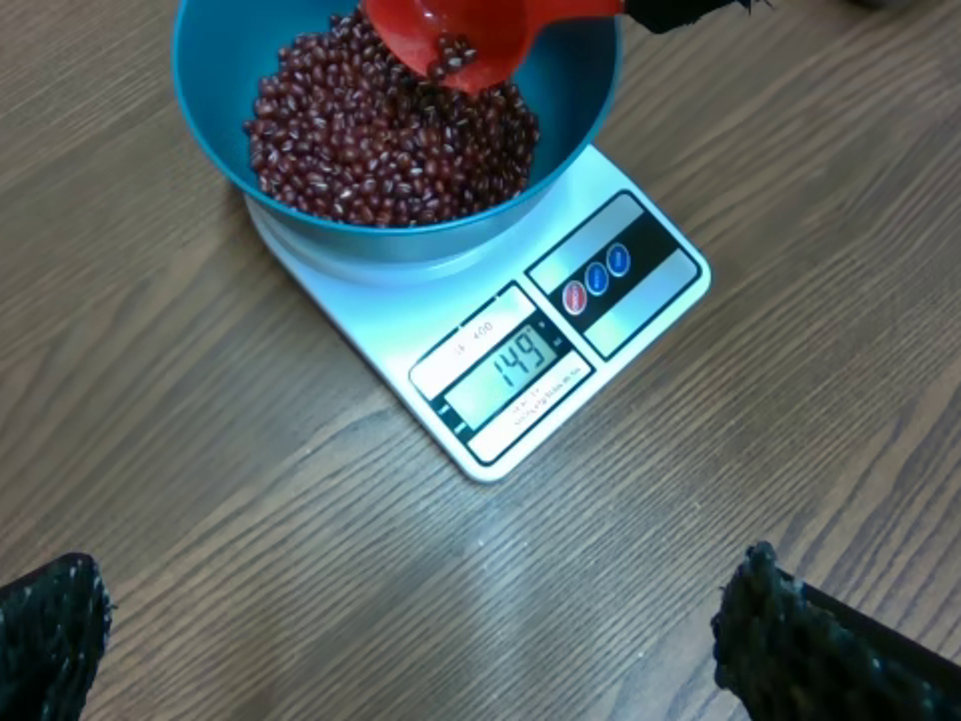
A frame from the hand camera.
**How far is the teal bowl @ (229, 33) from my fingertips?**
9.9 inches

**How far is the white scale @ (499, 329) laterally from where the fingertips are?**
Right 1.3 inches

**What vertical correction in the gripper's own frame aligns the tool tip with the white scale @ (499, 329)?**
Down 1.7 inches

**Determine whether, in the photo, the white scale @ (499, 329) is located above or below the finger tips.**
Above

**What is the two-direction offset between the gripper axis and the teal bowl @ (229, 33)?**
Left 3.2 inches and up 3.0 inches

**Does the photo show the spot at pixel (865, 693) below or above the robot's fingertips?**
Below

